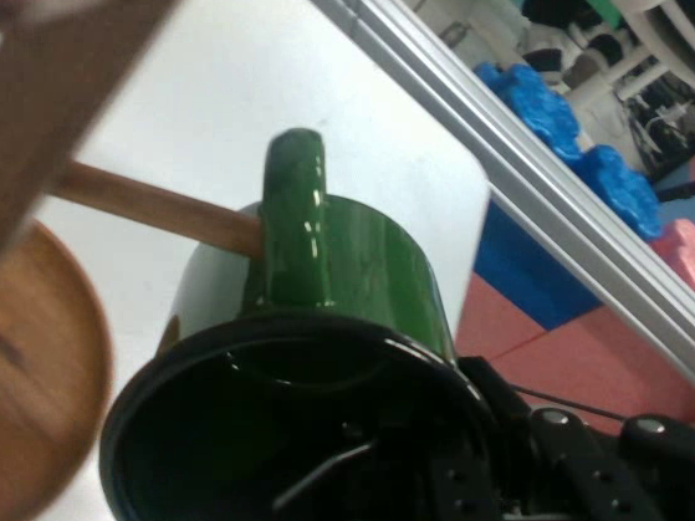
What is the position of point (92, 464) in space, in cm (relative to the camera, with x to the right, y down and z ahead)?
(-9.7, 7.8, 28.7)

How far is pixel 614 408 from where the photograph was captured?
1.095 m

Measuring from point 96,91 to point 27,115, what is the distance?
0.018 meters

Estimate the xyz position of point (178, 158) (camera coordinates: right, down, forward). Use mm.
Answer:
(-89, -54, 394)

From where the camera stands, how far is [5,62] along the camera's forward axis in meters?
0.140

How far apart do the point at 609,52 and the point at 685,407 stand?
0.960m

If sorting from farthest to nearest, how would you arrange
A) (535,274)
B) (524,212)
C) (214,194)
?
1. (535,274)
2. (524,212)
3. (214,194)

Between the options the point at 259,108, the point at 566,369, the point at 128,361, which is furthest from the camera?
the point at 566,369

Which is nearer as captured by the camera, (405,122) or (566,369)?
(405,122)

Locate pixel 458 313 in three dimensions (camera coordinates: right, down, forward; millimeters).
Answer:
(71, 34, 485)

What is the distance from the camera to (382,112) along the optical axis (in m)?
0.540

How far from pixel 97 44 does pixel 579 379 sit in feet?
3.364

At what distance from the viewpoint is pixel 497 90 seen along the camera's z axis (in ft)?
2.839

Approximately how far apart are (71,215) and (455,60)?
0.525 metres

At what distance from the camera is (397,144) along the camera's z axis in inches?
20.91

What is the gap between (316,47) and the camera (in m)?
0.526

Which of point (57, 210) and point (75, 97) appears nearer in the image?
point (75, 97)

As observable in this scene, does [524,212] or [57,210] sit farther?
[524,212]

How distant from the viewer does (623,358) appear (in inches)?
39.77

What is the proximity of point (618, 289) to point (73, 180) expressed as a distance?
2.565ft

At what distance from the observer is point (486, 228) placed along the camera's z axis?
0.885m

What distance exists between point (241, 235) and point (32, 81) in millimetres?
50

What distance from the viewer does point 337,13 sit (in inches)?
27.34
